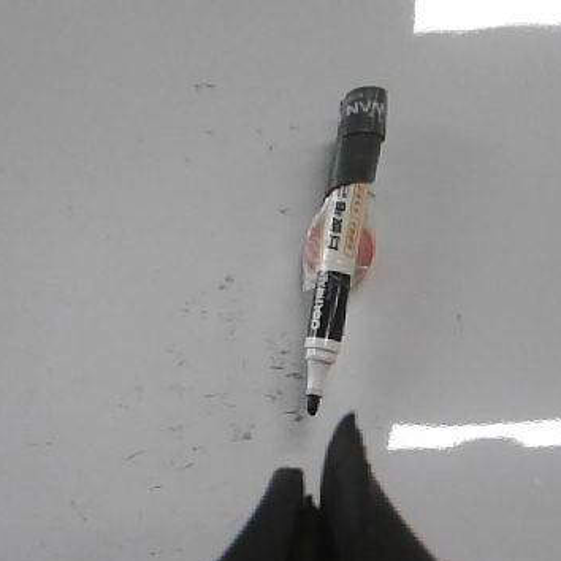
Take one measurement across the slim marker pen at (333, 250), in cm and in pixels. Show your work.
Physical size ≈ 13.1 cm
Edge pixels: (306, 390), (367, 86)
Size in pixels = sqrt((367 - 306)^2 + (390 - 86)^2) = 310 px
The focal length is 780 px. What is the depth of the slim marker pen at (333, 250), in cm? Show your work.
Distance from the camera = focal length * physical size / size in pixels = 780 * 13.1 / 310 = 33.0 cm
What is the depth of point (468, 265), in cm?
34.5
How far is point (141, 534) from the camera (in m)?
0.325
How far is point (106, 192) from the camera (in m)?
0.354
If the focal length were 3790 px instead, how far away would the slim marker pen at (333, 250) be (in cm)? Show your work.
Distance from the camera = focal length * physical size / size in pixels = 3790 * 13.1 / 310 = 160.2 cm
